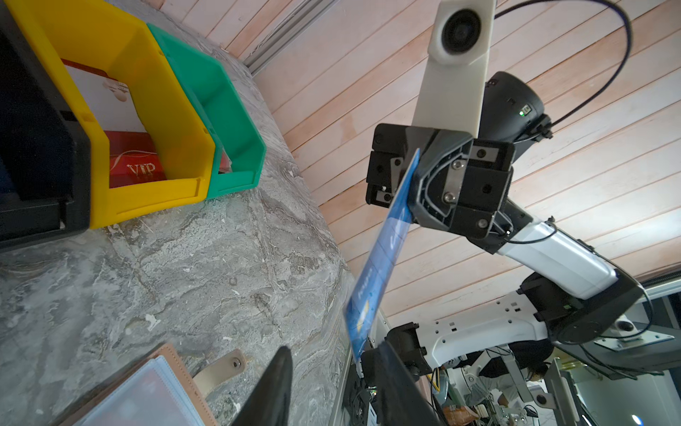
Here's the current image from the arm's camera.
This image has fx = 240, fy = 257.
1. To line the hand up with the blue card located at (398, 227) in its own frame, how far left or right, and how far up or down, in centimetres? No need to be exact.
3 cm right, 3 cm up
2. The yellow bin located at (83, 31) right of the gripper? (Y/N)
N
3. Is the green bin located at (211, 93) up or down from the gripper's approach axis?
Up
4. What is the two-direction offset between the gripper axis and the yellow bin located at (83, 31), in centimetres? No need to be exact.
23 cm left, 14 cm up
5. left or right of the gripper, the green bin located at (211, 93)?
Left
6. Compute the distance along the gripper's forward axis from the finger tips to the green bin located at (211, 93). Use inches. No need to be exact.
14 in
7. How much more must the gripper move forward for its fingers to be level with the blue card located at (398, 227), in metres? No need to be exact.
0.04 m
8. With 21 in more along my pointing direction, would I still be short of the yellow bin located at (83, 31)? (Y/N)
N
